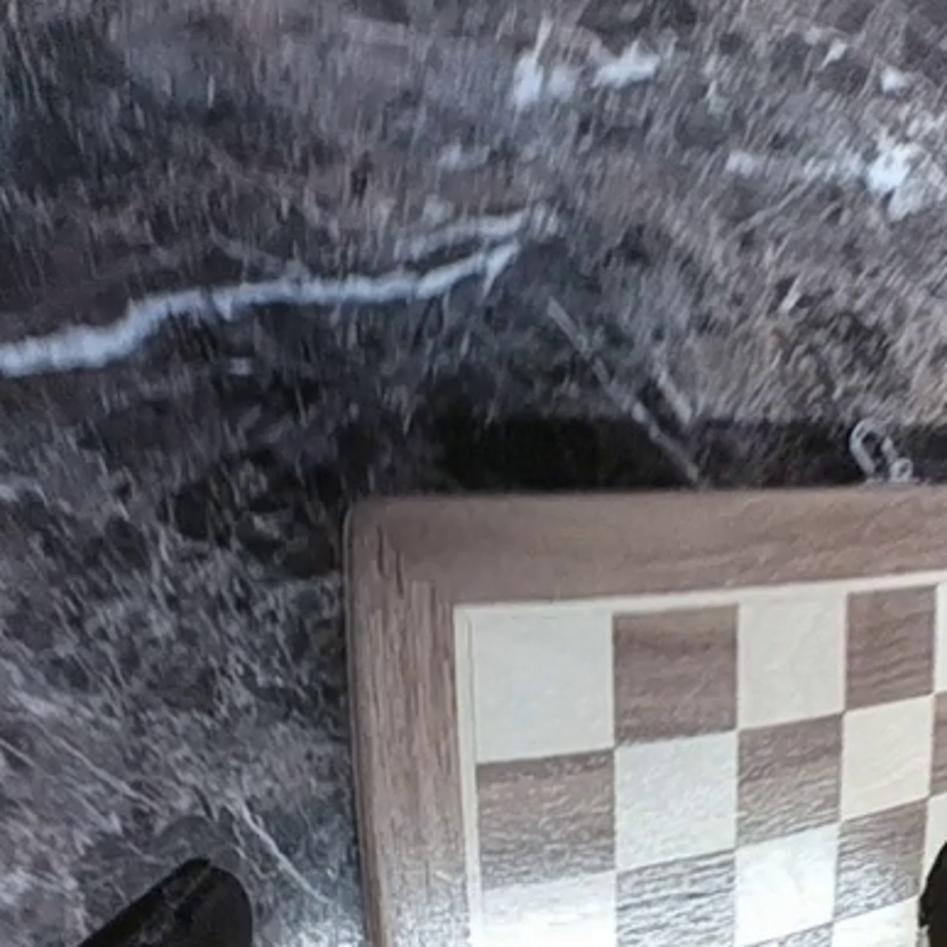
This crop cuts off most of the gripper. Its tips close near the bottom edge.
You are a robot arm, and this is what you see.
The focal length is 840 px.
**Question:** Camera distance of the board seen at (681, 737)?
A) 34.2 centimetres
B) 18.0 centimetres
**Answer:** B

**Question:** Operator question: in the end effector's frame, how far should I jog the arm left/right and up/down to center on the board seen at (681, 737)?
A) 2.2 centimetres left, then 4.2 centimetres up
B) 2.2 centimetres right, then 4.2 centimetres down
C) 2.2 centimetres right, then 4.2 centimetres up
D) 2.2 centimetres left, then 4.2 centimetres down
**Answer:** B

